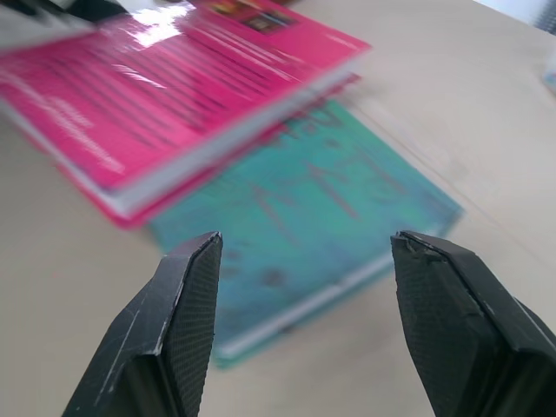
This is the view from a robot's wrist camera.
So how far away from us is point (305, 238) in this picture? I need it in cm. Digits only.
18.7
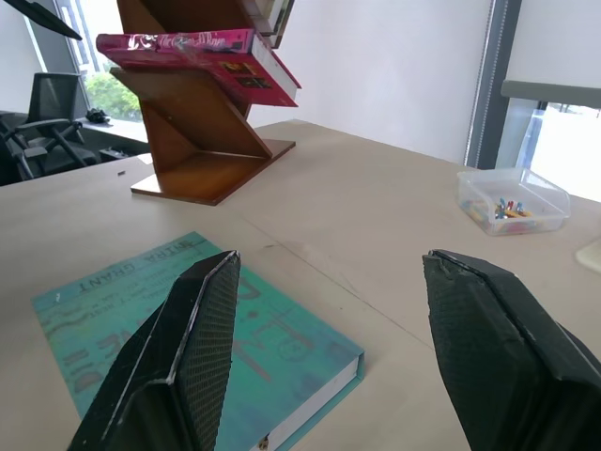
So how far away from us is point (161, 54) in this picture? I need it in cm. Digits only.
45.8
